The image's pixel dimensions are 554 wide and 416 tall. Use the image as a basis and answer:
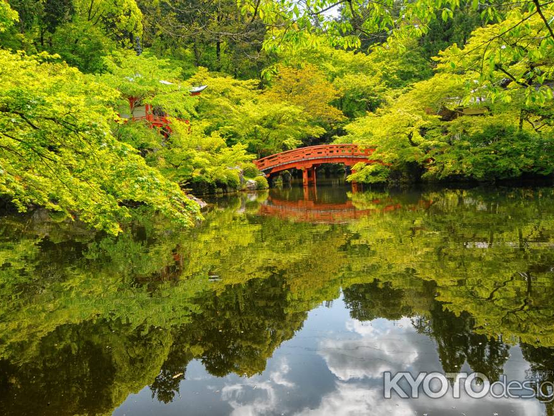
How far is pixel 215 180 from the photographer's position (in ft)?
66.4

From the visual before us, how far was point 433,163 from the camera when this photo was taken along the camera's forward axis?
19.5 meters

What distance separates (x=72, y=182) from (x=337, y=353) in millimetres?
3566

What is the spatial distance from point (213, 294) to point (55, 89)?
531 cm

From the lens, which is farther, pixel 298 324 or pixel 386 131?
pixel 386 131

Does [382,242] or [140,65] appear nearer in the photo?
[382,242]

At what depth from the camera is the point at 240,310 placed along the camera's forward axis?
4.03 m

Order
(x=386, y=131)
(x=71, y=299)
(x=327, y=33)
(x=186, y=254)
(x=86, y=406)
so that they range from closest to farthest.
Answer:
(x=86, y=406), (x=327, y=33), (x=71, y=299), (x=186, y=254), (x=386, y=131)

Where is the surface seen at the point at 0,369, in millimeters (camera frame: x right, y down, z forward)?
(-2127, 1247, 2986)

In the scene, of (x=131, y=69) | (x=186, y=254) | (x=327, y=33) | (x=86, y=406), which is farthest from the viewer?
(x=131, y=69)

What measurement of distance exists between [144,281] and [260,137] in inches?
817

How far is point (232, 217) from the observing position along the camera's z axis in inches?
437

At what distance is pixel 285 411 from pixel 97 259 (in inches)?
200

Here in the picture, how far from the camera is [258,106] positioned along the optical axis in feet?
77.6

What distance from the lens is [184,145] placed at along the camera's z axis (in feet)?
54.8

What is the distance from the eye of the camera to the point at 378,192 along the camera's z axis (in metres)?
18.2

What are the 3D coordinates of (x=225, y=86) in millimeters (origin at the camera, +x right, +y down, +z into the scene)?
(-3149, -7422, 23826)

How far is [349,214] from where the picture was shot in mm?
10824

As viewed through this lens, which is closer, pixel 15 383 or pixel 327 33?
pixel 15 383

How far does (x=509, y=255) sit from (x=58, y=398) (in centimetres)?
550

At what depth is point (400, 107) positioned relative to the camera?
18.3m

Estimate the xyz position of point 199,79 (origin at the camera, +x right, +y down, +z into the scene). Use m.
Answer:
(-4.81, -7.92, 24.05)

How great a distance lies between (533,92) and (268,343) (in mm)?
2869
